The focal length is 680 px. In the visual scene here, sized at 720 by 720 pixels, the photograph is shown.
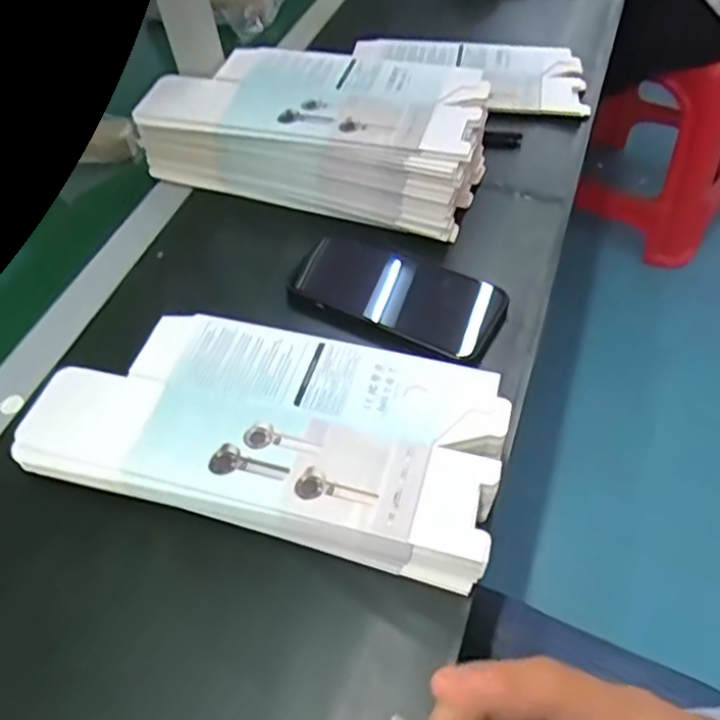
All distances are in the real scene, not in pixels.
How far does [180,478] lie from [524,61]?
1.743 ft

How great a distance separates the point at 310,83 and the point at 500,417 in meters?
0.324

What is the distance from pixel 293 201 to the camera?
0.551 metres

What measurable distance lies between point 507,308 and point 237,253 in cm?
22.6

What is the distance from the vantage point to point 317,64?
0.572 meters

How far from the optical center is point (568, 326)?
1.833 m

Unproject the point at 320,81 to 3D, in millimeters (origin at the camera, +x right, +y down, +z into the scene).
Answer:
(-32, -226, 546)

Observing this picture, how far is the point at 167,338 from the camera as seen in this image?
428 millimetres

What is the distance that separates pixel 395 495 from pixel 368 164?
0.873 ft

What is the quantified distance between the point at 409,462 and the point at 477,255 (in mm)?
230

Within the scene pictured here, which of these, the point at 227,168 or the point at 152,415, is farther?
the point at 227,168

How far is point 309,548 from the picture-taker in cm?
37.2

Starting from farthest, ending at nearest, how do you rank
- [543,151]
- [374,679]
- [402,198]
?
[543,151] > [402,198] > [374,679]

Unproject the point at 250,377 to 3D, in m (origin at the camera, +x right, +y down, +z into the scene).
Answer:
(-0.066, 0.011, 0.404)

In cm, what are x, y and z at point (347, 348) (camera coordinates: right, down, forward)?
(-0.8, -0.7, 41.4)

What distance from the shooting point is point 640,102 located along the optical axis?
163.7 cm

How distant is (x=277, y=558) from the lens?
374mm

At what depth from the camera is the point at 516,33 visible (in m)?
0.850

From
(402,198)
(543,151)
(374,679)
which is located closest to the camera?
(374,679)

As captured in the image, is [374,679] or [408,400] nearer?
[374,679]

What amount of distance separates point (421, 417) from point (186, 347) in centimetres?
15.4

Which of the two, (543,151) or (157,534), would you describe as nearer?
(157,534)

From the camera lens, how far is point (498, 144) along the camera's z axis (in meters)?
0.602
